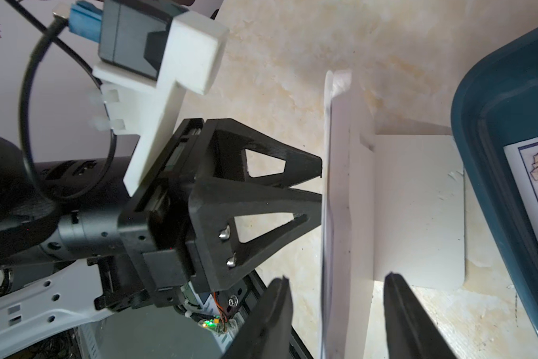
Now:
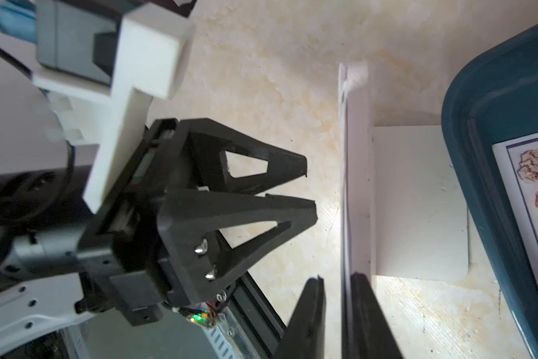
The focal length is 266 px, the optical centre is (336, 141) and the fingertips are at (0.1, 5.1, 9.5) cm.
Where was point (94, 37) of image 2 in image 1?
[148, 35]
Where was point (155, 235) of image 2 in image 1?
[185, 217]
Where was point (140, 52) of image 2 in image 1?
[184, 50]
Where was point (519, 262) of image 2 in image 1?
[536, 267]
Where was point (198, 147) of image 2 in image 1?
[222, 145]
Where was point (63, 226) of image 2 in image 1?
[101, 208]
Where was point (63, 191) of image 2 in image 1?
[102, 178]
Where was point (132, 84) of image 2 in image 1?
[175, 78]
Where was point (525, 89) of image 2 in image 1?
[535, 90]
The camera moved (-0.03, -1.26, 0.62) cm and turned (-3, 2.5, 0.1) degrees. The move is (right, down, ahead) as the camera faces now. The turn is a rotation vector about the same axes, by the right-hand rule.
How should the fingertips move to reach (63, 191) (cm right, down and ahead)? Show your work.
Match in image 1: (102, 178)
Lens distortion: small
Without the rotation = (102, 178) rotated by (3, -2.5, -0.1) degrees = (82, 166)
Shift in y = 166 − 191 = -25 px
Pixels from centre = 166 − 141 = 25 px
Depth = (focal length × move down − pixels from centre × move ahead) / shift = (266 × (-1.26) − 25 × 0.62) / (-25) = (-335.16 − 15.5) / (-25) = -350.66 / (-25) = 14.0 cm
Right of the camera = (x − centre x) × depth / focal length = (63 − 336) × 14.0 / 266 = -14.4 cm
Down from the camera = (y − centre y) × depth / focal length = (191 − 141) × 14.0 / 266 = 2.6 cm
Offset = (right, down, depth) − fingertips = (-14.4, 2.6, 14.0) − (0.1, 5.1, 9.5) = (-14.5, -2.5, 4.5) cm
Is that point where the fingertips would close? no
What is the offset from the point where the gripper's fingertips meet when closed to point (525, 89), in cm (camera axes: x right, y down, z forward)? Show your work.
Match in image 1: (535, 90)
Lens distortion: small
Without the rotation = (535, 90) rotated by (3, -2.5, -0.1) degrees = (519, 77)
Shift in y = 77 − 89 = -12 px
Pixels from centre = 77 − 141 = -64 px
Depth = (focal length × move down − pixels from centre × move ahead) / shift = (266 × (-1.26) − (-64) × 0.62) / (-12) = (-335.16 − (-39.68)) / (-12) = -295.48 / (-12) = 24.6 cm
Right of the camera ≈ 17.5 cm
Down from the camera ≈ -4.4 cm
Offset = (right, down, depth) − fingertips = (17.5, -4.4, 24.6) − (0.1, 5.1, 9.5) = (17.4, -9.5, 15.1) cm
Is that point where the fingertips would close? no
